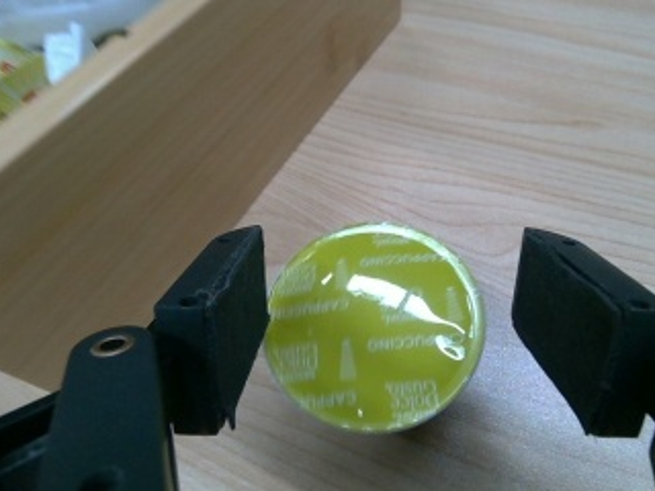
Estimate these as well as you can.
1. Distance from camera: which is greater, point x=651, y=121 or point x=520, y=414?
Point x=651, y=121
2. Looking at this photo, what's the depth of point x=416, y=234?
4.3 inches
3. Estimate the distance between the camera and point x=132, y=248.
5.2 inches
4. Ranking point x=283, y=119 and point x=164, y=113 by distance from the camera, which comes out farther?
Point x=283, y=119
